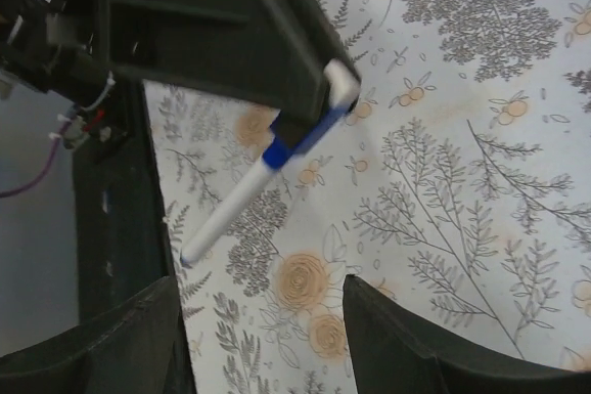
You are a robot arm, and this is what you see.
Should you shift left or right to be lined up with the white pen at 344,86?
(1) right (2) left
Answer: (1) right
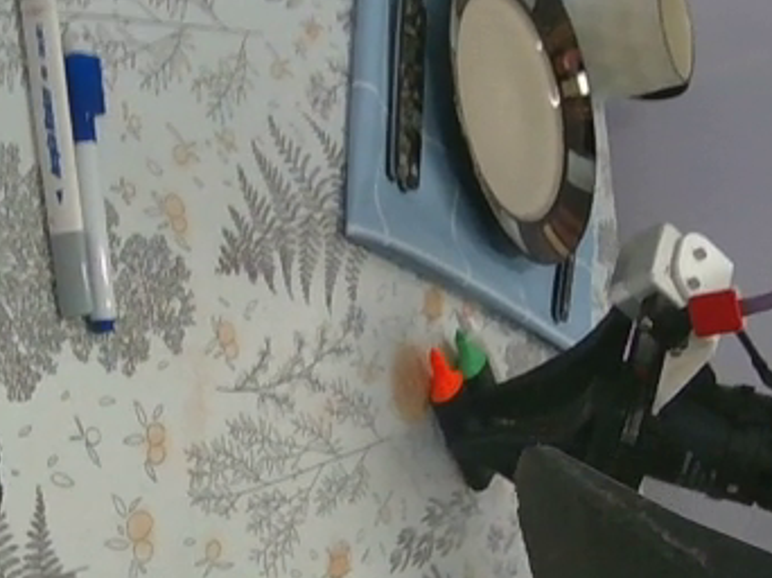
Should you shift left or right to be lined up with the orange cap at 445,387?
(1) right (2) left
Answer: (1) right
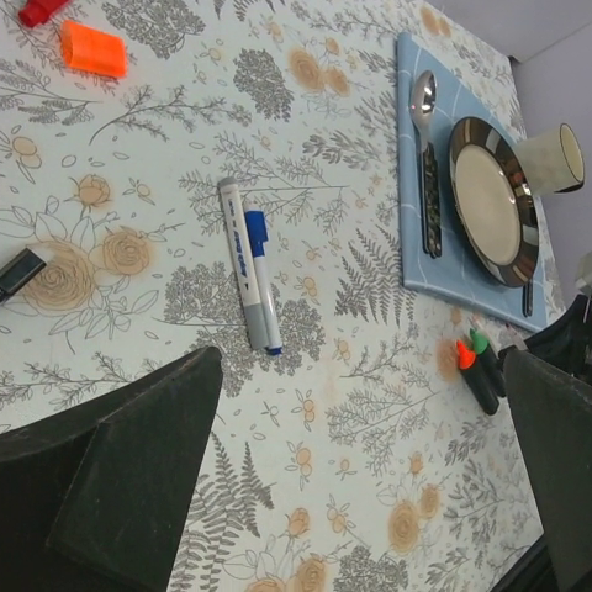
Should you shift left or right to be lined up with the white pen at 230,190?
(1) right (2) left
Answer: (2) left
